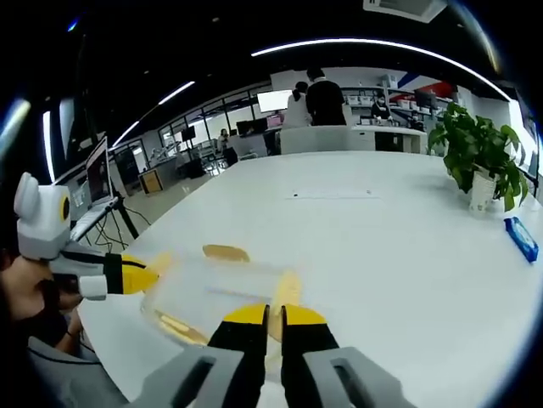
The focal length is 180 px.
What distance separates pixel 159,163 from the camera? A rough figure will do. Answer in a sentence.
Answer: From the lens, pixel 159,163 is about 3.7 meters away.
Compute the depth of pixel 142,234 in camera coordinates. A rough figure will do. Answer in a sentence.
Answer: The depth at pixel 142,234 is 0.5 meters.
Say which is nearer to the lens: pixel 359,195 or pixel 344,88. Answer in a sentence.
Answer: Between pixel 359,195 and pixel 344,88, the one more in the foreground is pixel 359,195.
Am I right that pixel 368,110 is closer to the camera than pixel 194,209, or not?
Answer: no
What is the direct line distance between pixel 344,88 and pixel 194,209? A rough figure will do. Answer in a sentence.
Answer: The 3D distance between pixel 344,88 and pixel 194,209 comes to 4.7 meters.
